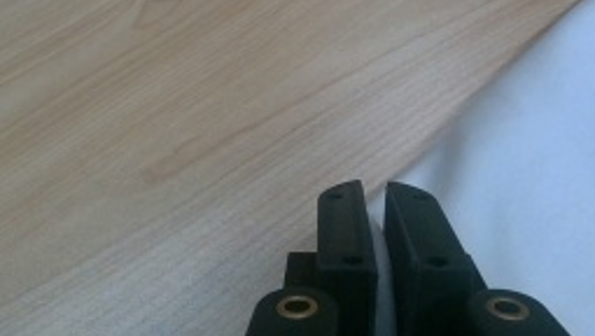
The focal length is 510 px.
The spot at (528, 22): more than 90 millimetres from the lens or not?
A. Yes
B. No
A.

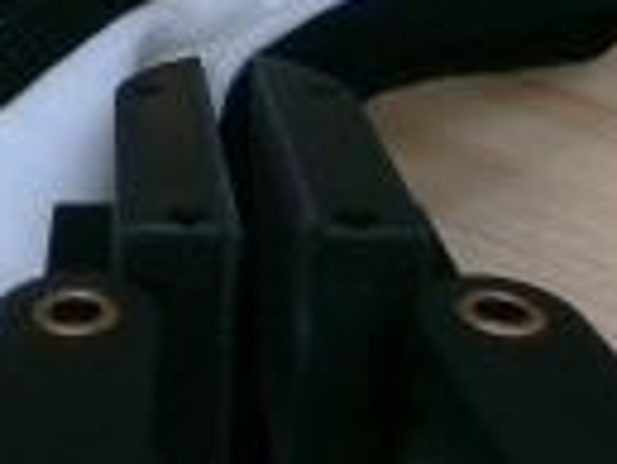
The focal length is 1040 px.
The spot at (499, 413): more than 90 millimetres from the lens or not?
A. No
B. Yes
A.

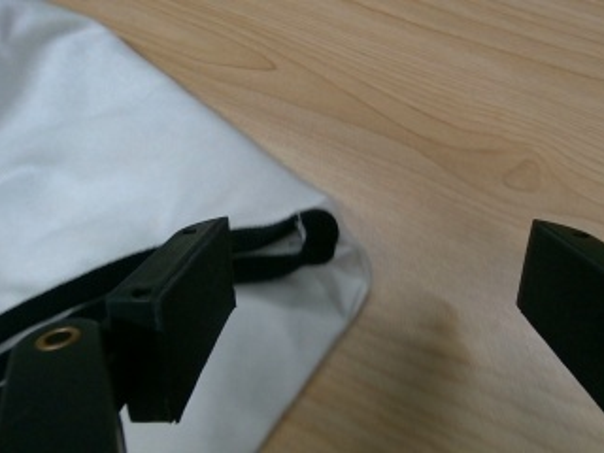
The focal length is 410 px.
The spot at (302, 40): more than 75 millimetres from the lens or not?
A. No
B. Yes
B.

